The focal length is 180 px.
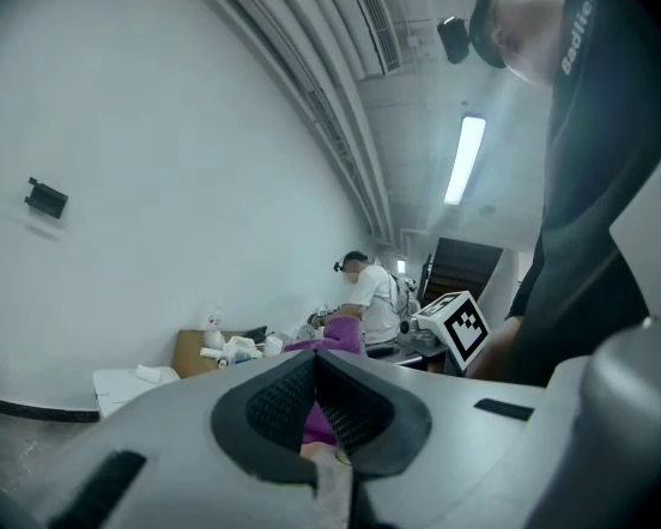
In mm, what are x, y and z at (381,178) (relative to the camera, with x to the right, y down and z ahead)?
(603, -995, 1975)

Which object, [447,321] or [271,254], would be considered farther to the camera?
[271,254]

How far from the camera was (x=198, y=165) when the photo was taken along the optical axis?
2.449 feet

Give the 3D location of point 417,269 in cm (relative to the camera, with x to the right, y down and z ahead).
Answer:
(243.4, 15.3, 487.2)

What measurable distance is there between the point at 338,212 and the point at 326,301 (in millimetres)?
1175

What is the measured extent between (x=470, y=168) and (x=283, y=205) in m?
1.754

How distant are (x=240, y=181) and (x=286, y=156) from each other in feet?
1.676

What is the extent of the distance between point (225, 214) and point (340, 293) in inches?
84.04

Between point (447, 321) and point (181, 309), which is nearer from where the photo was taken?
point (447, 321)

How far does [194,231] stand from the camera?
82.1 cm

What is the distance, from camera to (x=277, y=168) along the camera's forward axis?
125.5cm

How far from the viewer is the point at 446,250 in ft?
10.594

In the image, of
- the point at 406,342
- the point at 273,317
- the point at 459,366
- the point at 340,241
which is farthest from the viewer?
the point at 340,241

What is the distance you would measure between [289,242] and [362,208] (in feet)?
5.951

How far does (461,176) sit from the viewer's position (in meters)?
1.512

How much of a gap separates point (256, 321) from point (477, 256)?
3.707m

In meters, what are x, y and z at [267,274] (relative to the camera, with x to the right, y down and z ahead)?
(-0.499, 0.082, 1.385)

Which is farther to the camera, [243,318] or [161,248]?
[243,318]

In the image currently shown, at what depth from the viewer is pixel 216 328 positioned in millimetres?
883

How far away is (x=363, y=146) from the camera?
1.609 meters

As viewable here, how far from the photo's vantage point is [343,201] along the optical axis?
2316mm

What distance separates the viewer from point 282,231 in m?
1.445

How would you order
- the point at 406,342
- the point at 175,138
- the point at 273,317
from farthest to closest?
the point at 273,317
the point at 175,138
the point at 406,342
